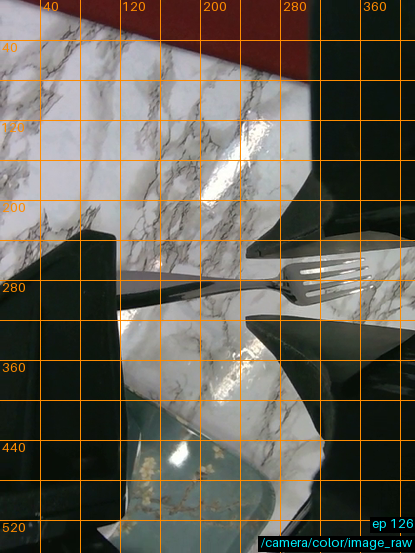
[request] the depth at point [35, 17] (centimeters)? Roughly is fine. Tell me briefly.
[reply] Point [35, 17] sits 34 centimeters from the camera.
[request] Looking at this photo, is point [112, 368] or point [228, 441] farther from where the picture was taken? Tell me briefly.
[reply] Measured from the camera, the farther of point [112, 368] and point [228, 441] is point [228, 441].
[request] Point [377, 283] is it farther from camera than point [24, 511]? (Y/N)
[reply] Y.
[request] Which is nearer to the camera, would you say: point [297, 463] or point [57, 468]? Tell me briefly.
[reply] Of point [297, 463] and point [57, 468], the lower depth value goes to point [57, 468].
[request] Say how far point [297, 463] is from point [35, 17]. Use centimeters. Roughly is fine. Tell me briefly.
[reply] A straight line from point [297, 463] to point [35, 17] would be 55 centimeters long.
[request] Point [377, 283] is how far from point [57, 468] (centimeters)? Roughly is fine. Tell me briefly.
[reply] Point [57, 468] and point [377, 283] sit about 36 centimeters from each other.
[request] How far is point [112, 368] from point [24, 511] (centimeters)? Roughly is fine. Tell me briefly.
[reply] The 3D distance between point [112, 368] and point [24, 511] comes to 4 centimeters.
